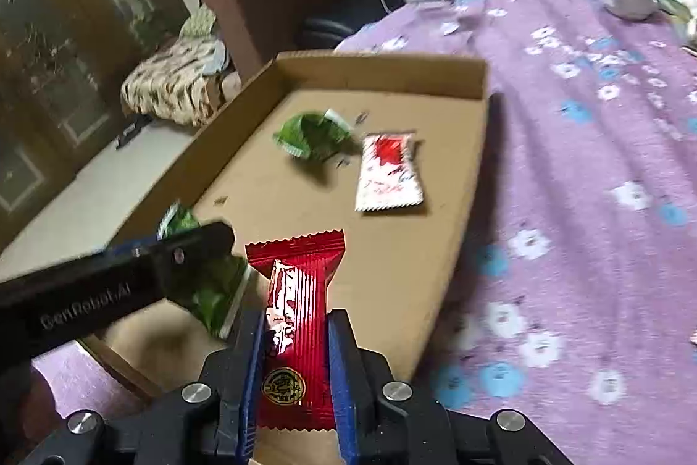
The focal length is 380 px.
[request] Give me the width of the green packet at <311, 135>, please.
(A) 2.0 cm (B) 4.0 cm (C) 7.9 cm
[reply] (B)
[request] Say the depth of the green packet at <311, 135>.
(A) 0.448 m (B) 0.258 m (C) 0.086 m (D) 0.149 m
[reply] (B)
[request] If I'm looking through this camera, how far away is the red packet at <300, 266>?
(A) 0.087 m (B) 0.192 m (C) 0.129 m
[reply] (C)
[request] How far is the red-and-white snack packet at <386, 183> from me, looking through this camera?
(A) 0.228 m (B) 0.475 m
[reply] (A)
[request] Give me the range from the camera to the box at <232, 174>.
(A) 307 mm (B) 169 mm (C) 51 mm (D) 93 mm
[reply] (A)
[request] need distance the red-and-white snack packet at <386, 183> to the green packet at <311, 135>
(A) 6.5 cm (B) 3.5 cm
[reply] (A)
